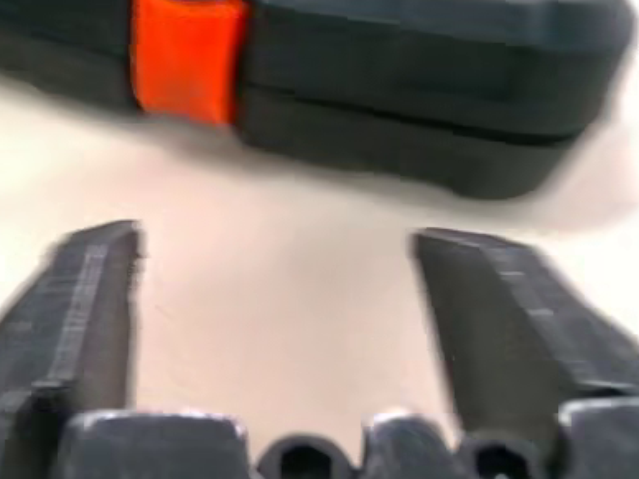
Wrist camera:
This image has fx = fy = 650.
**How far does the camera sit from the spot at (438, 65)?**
It's 7.0 inches away.

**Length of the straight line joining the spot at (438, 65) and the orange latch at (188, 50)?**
About 2.7 inches apart.

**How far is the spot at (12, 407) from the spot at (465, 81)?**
About 5.9 inches, straight-line.

